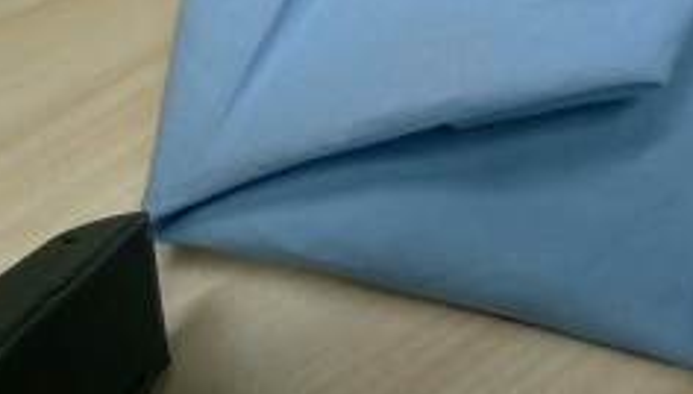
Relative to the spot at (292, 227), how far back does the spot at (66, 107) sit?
2.8cm.

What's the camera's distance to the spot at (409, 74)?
10.3cm.

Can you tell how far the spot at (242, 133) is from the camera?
10.2cm.

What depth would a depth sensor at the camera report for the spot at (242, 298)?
10.5cm.

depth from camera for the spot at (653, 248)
8.9cm.

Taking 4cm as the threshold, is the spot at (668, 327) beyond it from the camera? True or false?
True.

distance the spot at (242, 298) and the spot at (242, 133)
2.6cm.

